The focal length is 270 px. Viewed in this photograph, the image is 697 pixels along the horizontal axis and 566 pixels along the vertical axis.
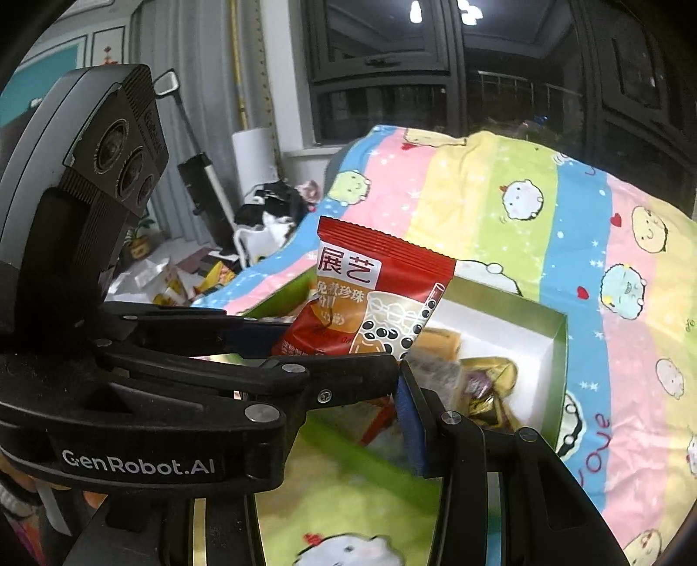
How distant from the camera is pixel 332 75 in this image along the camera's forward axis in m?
0.888

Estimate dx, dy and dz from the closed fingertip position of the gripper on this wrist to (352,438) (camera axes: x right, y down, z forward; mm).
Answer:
(3, 52, 23)

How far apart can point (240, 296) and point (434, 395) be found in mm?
329

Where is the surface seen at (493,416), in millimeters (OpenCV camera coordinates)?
(114, 92, 170)

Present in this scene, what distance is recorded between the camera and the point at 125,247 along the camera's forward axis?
146.5 centimetres

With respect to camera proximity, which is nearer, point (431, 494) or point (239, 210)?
point (431, 494)

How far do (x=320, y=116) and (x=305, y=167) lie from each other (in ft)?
0.899

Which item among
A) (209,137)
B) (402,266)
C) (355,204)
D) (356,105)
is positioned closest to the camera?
(402,266)

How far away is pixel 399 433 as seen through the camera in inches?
6.09

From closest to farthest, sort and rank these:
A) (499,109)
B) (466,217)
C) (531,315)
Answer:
(531,315) → (466,217) → (499,109)

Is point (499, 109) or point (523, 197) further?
point (499, 109)

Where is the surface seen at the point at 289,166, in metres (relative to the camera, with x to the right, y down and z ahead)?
(-0.268, -0.626, 1.149)

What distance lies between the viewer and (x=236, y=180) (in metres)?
1.206

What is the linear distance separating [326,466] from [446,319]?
199mm

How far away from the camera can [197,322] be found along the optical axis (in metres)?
0.108

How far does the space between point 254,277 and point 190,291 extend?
0.671m

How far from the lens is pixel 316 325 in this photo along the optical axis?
11.7cm

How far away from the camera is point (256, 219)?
56.7cm

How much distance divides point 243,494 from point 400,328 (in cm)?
8.6

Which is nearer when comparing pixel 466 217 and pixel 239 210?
pixel 466 217

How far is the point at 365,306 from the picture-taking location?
0.114m

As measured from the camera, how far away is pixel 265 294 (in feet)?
1.197

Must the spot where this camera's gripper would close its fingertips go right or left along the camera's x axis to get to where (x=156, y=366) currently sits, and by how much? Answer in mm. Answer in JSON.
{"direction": "left", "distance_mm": 49}

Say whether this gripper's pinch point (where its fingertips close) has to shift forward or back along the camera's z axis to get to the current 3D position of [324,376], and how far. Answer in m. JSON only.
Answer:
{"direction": "back", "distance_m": 0.047}

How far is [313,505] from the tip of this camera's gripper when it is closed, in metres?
0.127

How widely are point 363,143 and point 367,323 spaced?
51.8 centimetres

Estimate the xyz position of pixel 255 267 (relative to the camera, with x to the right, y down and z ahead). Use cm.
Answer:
(-14.6, -4.9, 41.2)
